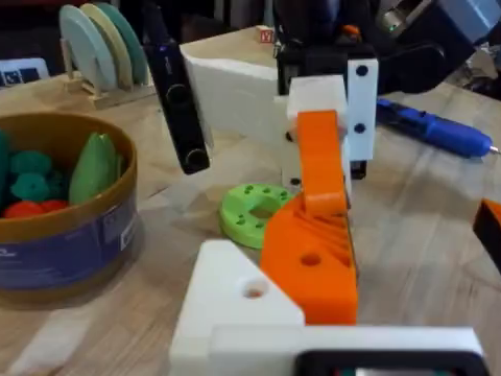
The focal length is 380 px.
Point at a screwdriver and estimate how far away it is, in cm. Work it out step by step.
Pixel: (442, 132)
Edges: (434, 146), (443, 119)
Size in the image = sqrt((443 - 434)^2 + (146 - 119)^2) = 28 px
Real size ≈ 4.5 cm
Depth = focal length * real size / size in the image = 380 * 4.5 / 28 = 61.1 cm
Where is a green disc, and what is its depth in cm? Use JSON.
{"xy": [251, 203], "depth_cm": 40.8}
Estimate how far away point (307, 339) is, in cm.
8.9
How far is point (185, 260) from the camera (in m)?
0.35
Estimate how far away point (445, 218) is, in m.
0.48
